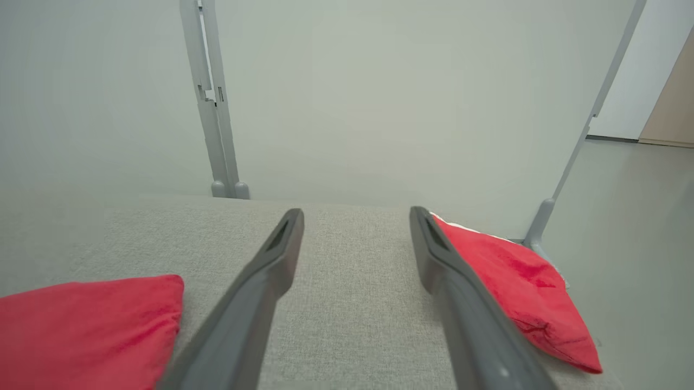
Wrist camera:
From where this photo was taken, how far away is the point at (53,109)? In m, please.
0.693 m.
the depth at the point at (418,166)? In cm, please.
75.3 cm.
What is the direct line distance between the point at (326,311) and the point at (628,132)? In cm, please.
359.2 cm.
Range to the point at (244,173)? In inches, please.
30.6 in.
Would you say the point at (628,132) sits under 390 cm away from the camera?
Yes.
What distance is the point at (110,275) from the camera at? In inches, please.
11.0 in.
